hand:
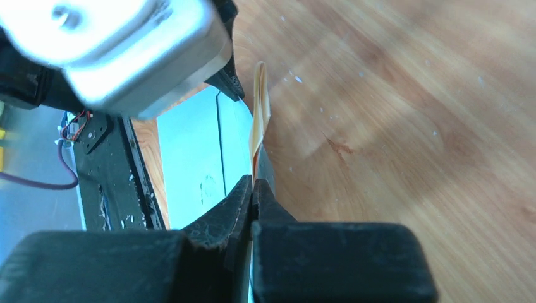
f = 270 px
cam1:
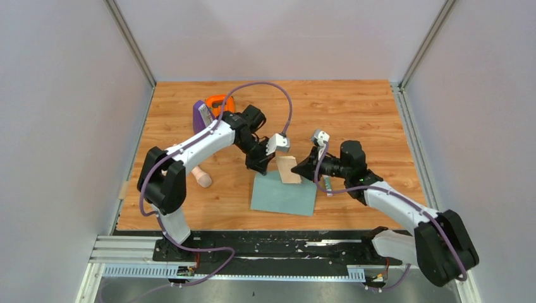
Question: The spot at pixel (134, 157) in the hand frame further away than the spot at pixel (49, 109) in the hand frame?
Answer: No.

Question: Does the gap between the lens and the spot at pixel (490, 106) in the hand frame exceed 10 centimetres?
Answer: Yes.

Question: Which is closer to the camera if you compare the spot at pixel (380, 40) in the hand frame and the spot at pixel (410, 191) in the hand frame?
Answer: The spot at pixel (410, 191) in the hand frame, by the look of it.

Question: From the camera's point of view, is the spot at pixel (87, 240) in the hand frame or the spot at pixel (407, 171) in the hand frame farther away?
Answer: The spot at pixel (407, 171) in the hand frame lies farther out.

